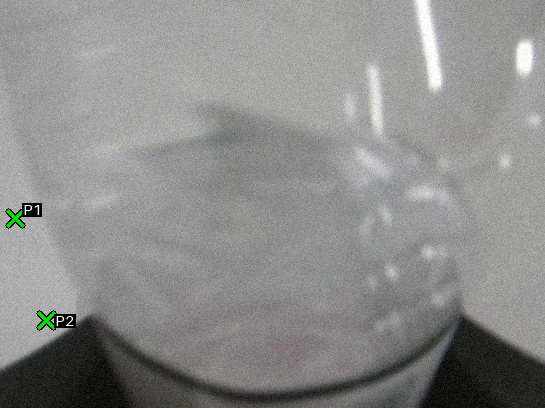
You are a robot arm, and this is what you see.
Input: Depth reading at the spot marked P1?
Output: Around 0.220m.
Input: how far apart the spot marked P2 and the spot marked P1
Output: The distance is about 0.060m.
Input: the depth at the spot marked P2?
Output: 0.235m or so.
